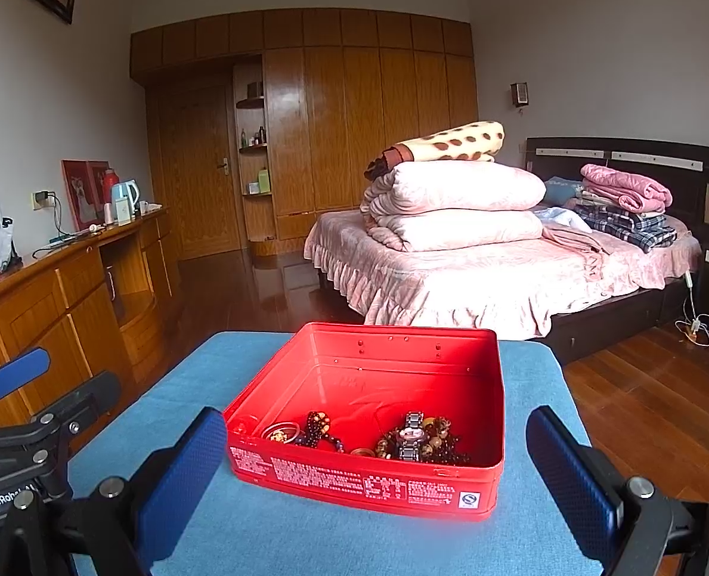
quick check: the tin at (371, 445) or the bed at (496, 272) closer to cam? tin
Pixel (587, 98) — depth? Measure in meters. 2.23
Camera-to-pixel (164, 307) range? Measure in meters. 2.09
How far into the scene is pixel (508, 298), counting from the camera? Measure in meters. 1.11
